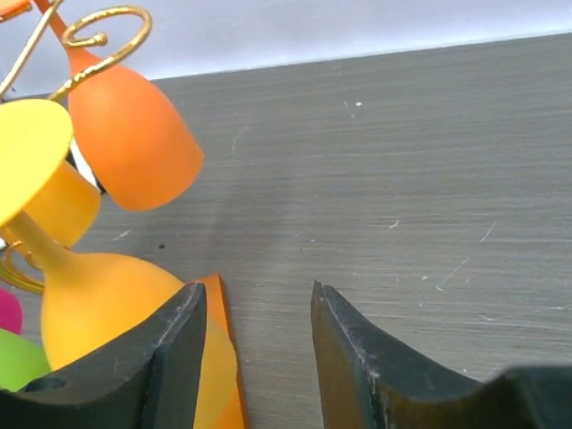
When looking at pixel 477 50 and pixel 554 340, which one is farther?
pixel 477 50

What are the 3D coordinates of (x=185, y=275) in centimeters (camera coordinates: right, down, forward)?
(-11.6, 7.0, 55.1)

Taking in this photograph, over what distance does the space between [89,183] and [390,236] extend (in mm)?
299

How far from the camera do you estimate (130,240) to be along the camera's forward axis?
24.04 inches

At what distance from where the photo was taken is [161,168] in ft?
1.17

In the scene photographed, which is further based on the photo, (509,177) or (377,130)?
(377,130)

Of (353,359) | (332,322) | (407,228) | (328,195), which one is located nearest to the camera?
(353,359)

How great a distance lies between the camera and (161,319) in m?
0.11

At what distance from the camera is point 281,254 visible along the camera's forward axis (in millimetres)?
536

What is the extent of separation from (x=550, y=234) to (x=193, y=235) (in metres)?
0.38

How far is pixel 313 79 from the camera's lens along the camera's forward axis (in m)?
0.72

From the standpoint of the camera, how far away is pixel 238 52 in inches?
31.18

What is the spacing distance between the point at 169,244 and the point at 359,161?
251 mm

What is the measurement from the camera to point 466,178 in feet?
1.75

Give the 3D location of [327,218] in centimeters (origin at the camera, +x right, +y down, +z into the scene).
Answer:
(4.6, 0.5, 54.9)

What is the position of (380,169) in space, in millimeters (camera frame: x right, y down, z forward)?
(110, -51, 575)

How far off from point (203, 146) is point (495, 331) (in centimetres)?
44.7

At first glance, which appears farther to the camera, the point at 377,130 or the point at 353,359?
the point at 377,130

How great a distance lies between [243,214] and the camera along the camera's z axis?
588 millimetres

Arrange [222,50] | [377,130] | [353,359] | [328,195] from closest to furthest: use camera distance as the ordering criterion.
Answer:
1. [353,359]
2. [328,195]
3. [377,130]
4. [222,50]

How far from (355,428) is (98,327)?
0.491 ft

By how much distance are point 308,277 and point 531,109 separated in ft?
1.06

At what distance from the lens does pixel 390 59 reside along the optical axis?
0.70 metres
